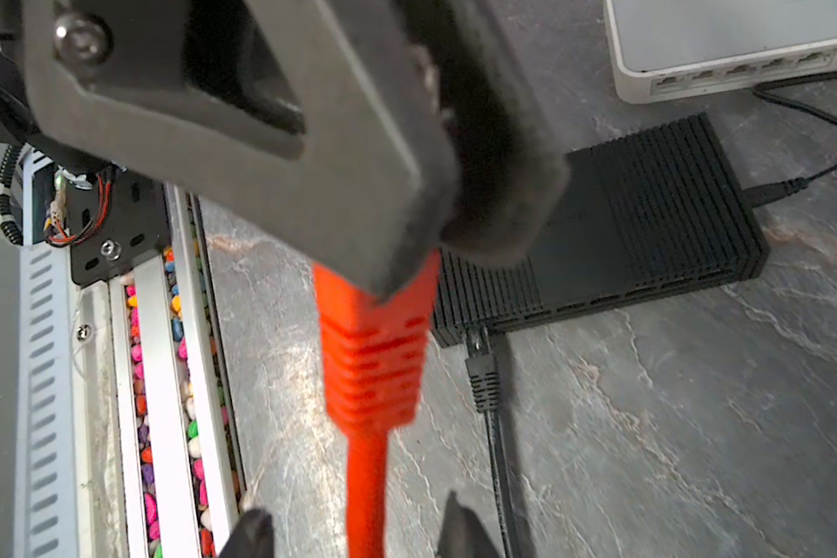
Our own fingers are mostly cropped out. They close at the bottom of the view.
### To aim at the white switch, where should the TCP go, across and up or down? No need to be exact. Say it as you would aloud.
Right: eighteen centimetres; up: four centimetres

